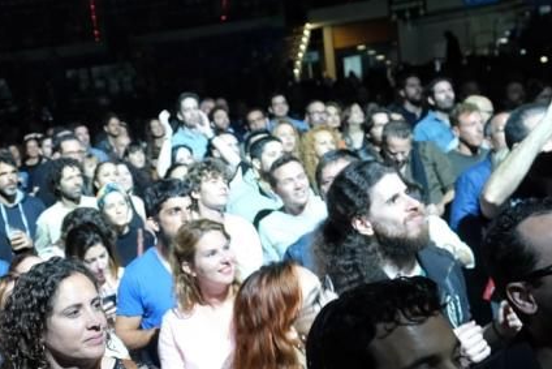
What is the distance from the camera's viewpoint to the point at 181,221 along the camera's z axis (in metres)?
4.74

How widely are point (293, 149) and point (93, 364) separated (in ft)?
17.1

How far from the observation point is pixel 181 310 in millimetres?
3742

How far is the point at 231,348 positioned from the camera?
3.47 m

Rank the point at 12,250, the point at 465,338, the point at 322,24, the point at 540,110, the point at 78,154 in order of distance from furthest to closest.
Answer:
1. the point at 322,24
2. the point at 78,154
3. the point at 12,250
4. the point at 540,110
5. the point at 465,338

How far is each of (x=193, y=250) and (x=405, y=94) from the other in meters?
8.38

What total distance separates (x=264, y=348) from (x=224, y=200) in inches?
96.7

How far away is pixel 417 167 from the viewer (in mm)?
7313

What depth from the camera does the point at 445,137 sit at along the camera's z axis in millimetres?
8818

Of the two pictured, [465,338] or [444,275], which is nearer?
[465,338]

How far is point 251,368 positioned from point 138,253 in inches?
121

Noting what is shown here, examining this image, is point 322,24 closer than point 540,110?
No

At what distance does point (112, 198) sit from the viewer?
578 centimetres

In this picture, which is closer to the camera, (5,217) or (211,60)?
(5,217)

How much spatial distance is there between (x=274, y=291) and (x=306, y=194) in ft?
8.33

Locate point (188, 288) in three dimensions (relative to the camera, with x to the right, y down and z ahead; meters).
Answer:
(-0.36, 0.42, 3.74)

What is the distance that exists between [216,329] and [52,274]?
83 centimetres

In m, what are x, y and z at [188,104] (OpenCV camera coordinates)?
(-0.98, -0.88, 10.32)

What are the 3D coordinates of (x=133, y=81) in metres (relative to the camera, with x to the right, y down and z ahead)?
(-3.65, -2.63, 23.73)

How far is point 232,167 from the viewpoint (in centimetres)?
730

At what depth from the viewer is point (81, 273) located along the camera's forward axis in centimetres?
305

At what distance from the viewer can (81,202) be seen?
625cm

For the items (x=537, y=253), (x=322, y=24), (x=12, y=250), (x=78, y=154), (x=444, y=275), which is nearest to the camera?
(x=537, y=253)
